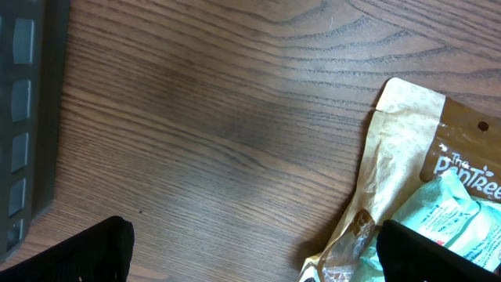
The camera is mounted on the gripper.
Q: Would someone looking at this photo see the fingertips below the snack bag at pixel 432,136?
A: Yes.
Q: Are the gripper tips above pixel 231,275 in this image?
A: Yes.
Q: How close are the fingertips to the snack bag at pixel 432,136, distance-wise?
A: Looks like 16.9 cm.
